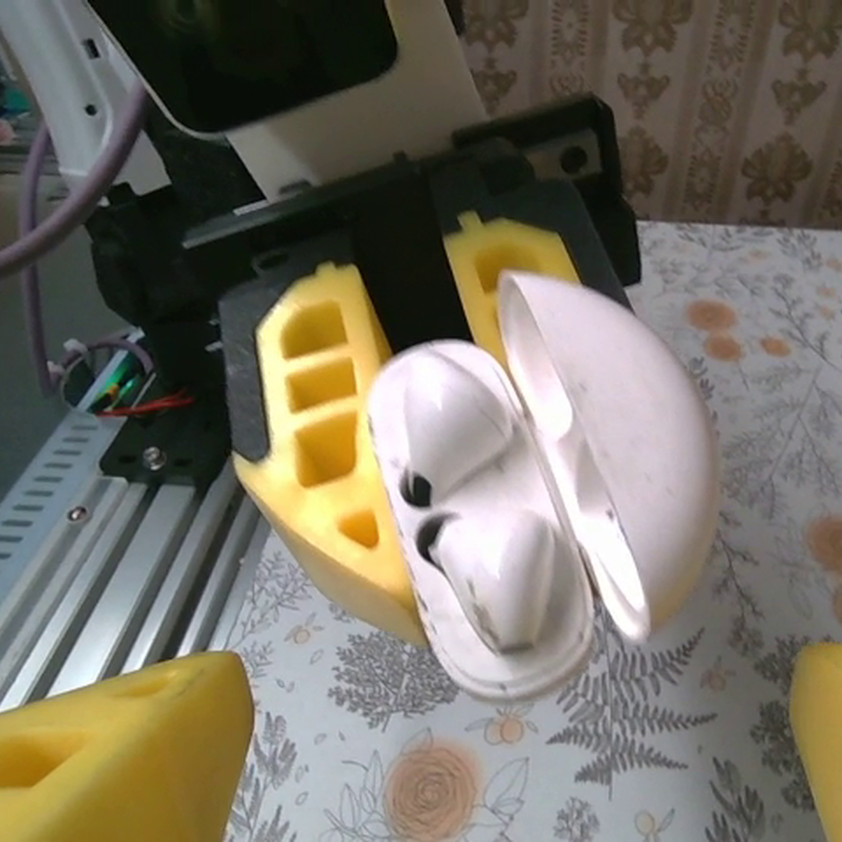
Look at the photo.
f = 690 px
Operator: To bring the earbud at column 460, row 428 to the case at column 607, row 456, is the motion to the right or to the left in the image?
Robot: right
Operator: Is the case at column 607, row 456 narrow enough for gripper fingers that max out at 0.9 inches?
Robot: no
